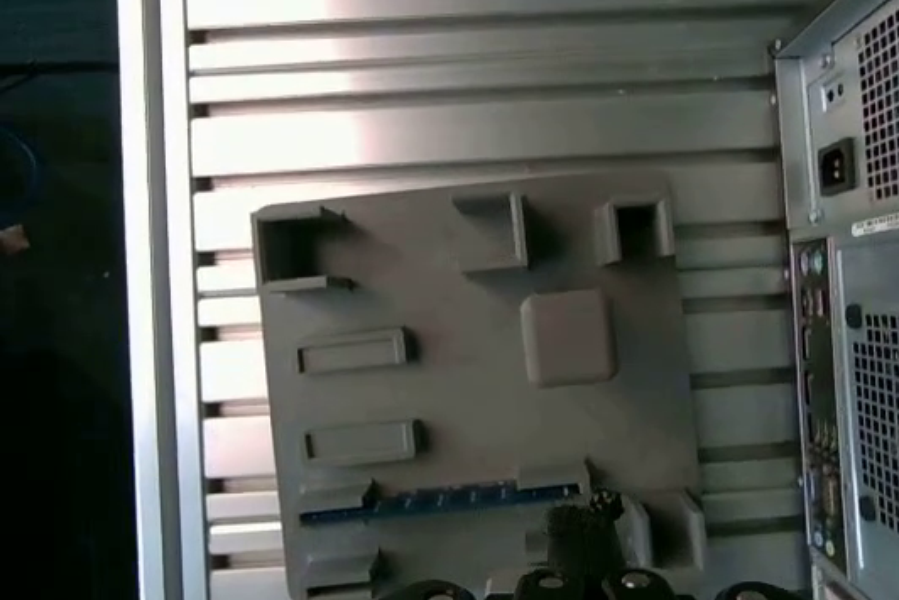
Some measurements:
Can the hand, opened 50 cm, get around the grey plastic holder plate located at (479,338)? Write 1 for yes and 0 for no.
1
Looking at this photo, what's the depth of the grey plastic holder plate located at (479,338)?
In camera coordinates, the grey plastic holder plate located at (479,338) has a depth of 35 cm.
